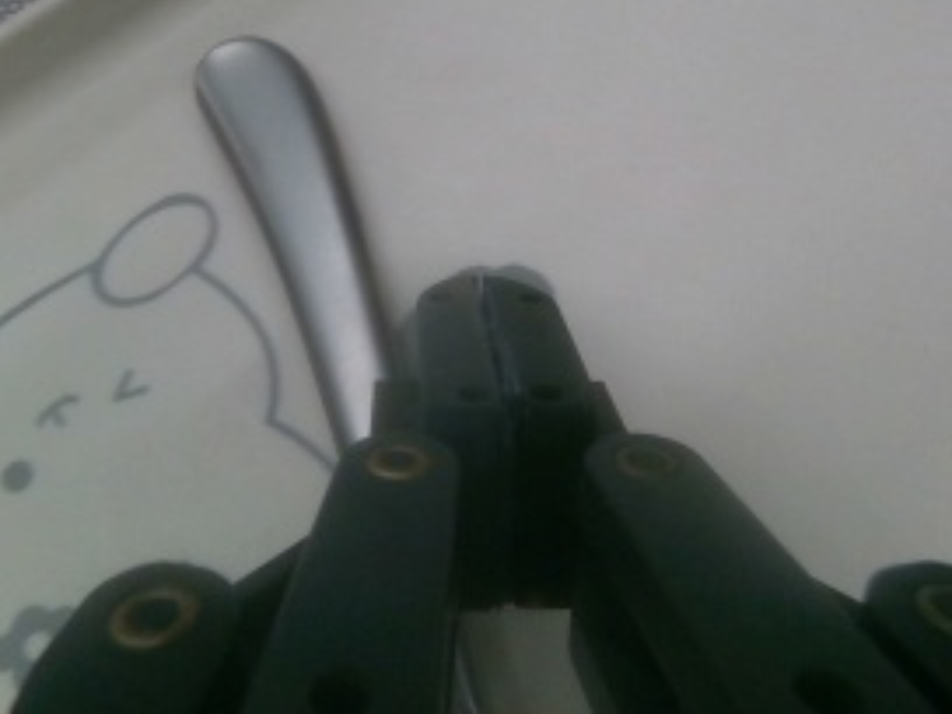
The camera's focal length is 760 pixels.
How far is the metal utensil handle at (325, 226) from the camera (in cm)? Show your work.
Actual size ≈ 1.3 cm
Opposite edges: (273, 248), (355, 215)
Size in pixels = √((355 - 273)² + (248 - 215)²) = 88 px
Distance from the camera = focal length × actual size / size in pixels = 760 × 1.3 / 88 = 11.2 cm
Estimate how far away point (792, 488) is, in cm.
10.6
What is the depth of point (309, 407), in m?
0.111
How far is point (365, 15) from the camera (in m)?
0.131
